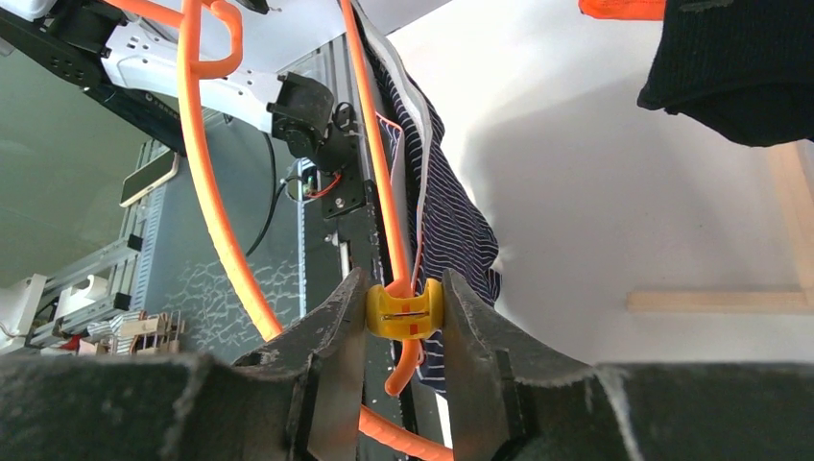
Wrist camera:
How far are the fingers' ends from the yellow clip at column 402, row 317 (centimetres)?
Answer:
2.7
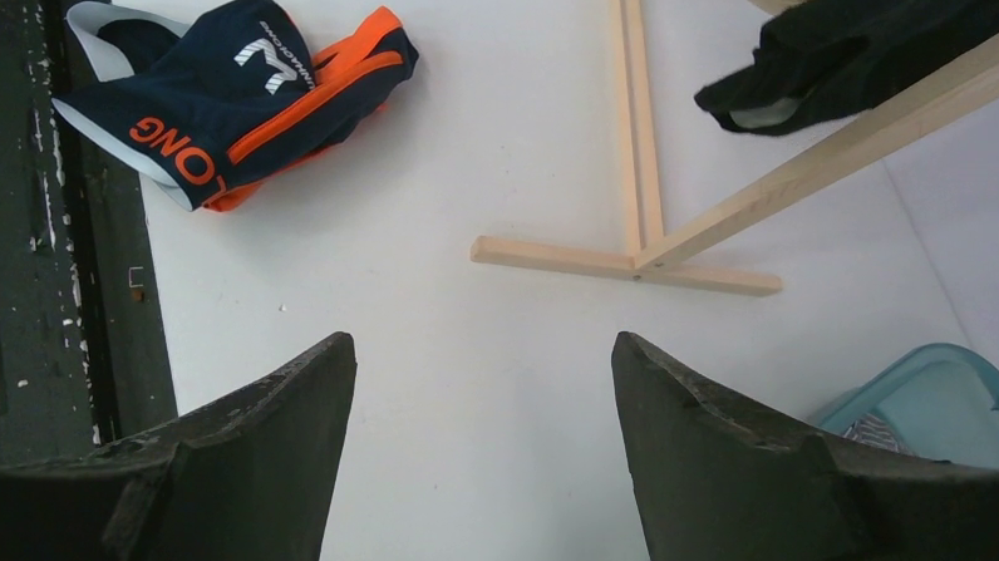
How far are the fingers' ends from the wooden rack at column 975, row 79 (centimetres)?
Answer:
21.5
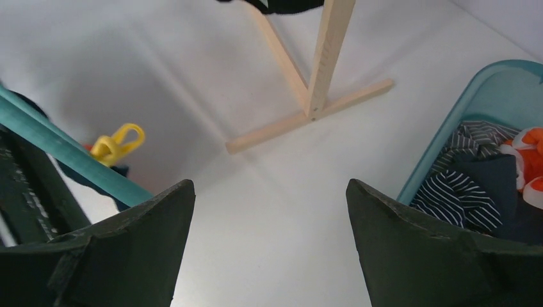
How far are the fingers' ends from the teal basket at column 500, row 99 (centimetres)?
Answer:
41.9
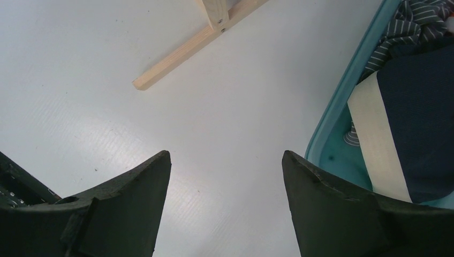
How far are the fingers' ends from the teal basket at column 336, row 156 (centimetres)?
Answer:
21.1
